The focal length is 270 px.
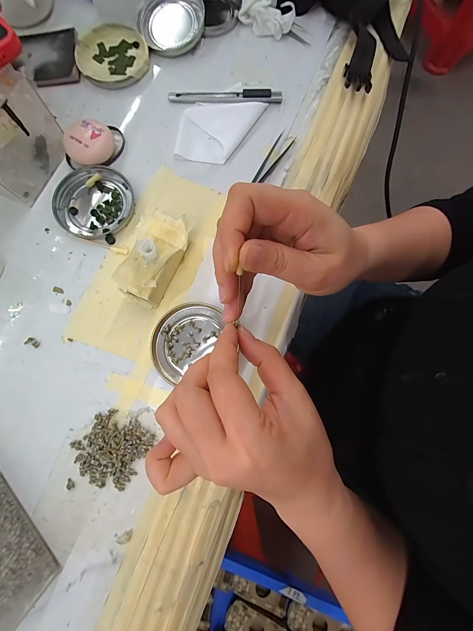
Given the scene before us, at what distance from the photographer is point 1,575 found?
204mm

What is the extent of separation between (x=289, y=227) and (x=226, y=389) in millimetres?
100

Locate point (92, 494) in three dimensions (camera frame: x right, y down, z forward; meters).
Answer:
(-0.125, 0.155, 0.235)

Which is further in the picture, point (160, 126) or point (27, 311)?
point (160, 126)

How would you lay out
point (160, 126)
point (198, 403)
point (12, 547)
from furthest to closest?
point (160, 126)
point (12, 547)
point (198, 403)

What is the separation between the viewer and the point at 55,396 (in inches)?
9.80

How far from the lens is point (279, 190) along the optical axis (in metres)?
0.15

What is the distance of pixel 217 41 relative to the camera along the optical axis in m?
0.33

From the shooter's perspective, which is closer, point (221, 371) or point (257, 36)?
point (221, 371)

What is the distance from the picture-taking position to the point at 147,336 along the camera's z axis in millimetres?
260

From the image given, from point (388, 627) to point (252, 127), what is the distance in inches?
18.70

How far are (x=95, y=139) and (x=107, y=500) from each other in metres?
0.34

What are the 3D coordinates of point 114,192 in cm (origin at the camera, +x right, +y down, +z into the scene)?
(-12.9, -13.0, 28.5)

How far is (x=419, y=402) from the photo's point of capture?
199mm

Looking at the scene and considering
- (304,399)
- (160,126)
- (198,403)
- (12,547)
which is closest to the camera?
(198,403)

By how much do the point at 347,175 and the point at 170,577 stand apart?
1.341ft

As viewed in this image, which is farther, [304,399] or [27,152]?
[27,152]

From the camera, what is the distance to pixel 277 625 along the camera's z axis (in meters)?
0.45

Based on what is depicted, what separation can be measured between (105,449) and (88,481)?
0.03 metres

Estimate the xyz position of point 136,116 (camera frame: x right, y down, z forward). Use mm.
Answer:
(-111, -221, 301)

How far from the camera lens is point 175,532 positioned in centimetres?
22.4

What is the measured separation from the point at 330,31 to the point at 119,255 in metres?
0.37

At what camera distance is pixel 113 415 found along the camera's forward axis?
9.64 inches
